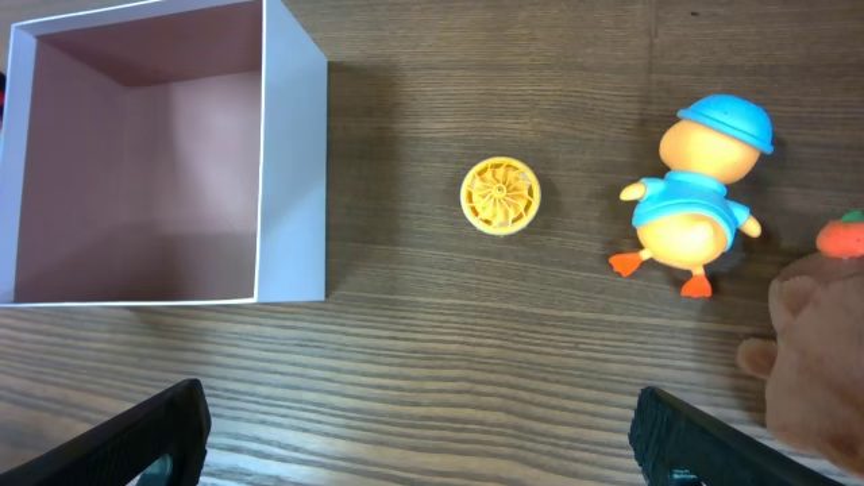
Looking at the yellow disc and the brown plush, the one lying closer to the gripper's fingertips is the yellow disc.
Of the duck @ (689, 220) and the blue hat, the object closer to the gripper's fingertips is the duck.
